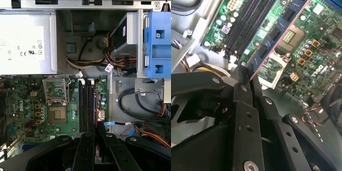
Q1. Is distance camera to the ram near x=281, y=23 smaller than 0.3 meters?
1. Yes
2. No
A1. 1.

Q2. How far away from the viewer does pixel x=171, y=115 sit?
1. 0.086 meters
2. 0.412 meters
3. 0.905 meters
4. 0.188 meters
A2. 1.

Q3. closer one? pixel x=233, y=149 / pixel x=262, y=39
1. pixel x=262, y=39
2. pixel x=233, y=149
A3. 2.

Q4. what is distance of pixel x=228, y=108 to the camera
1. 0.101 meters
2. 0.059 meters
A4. 1.

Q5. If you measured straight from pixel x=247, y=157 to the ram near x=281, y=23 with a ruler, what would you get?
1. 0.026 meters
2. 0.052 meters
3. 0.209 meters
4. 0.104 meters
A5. 4.

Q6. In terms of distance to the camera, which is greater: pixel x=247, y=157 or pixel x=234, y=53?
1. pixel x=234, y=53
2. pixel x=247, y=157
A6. 1.

